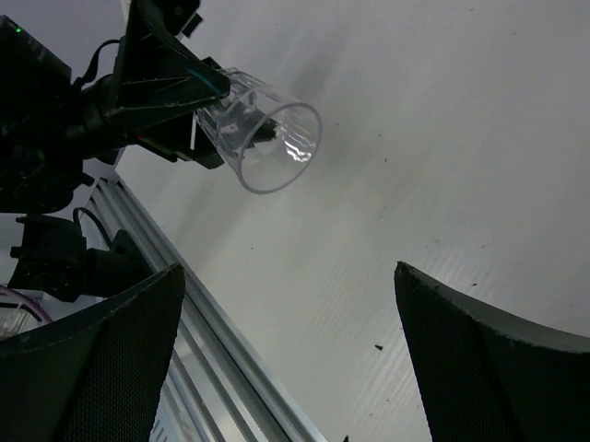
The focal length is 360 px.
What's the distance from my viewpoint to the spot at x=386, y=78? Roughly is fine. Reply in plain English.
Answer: Estimated at 0.32 meters.
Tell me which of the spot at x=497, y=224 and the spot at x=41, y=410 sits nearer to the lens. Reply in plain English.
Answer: The spot at x=41, y=410 is nearer.
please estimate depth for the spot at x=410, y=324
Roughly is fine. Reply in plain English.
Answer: It's 0.13 meters away.
